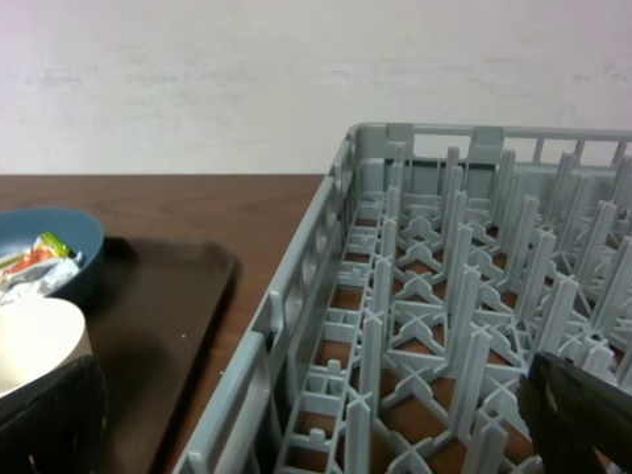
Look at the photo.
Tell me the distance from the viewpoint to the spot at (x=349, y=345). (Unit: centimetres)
32.8 centimetres.
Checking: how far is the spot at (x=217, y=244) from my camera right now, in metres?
0.443 metres.
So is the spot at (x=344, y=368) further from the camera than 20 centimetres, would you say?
Yes.
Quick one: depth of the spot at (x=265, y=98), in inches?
22.4 inches.
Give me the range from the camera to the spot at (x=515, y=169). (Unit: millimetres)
473 millimetres.
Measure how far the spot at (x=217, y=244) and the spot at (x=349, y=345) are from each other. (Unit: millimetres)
188 millimetres.
